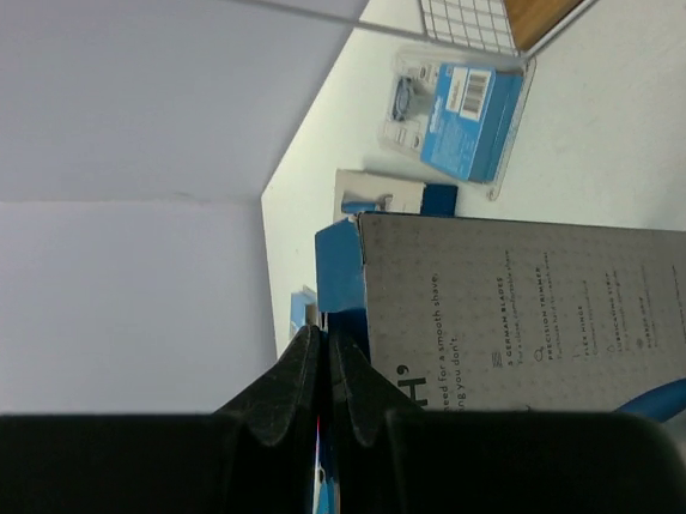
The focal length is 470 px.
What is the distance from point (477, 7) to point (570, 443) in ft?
1.324

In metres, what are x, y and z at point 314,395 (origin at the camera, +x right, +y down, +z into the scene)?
(-0.006, 0.031, 0.103)

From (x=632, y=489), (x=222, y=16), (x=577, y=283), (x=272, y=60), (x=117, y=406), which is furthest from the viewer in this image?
(x=117, y=406)

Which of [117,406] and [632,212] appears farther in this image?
[117,406]

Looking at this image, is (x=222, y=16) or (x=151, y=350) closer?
(x=222, y=16)

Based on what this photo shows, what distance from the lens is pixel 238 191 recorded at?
3.268ft

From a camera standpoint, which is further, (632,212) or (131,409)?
(131,409)

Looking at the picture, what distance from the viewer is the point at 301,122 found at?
2.571 feet

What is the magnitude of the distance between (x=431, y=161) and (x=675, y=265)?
0.704 ft

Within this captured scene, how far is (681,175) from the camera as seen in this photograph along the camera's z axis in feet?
0.771

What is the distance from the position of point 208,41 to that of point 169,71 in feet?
0.255

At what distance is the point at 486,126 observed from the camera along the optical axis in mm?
338

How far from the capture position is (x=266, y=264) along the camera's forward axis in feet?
3.352

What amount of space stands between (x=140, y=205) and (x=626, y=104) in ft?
2.935

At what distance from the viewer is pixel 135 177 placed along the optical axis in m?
0.866

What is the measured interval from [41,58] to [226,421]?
0.671m

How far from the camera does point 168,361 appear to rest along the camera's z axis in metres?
0.885

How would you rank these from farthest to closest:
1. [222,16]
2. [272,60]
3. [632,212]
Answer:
[272,60]
[222,16]
[632,212]

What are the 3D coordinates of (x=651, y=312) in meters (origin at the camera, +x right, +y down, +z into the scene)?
(0.123, 0.022, 0.190)

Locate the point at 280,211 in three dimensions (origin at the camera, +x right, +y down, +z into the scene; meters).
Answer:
(-0.118, -0.085, 0.888)

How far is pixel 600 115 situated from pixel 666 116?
3.8 cm

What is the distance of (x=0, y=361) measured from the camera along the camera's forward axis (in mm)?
777

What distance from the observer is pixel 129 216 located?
0.937 metres
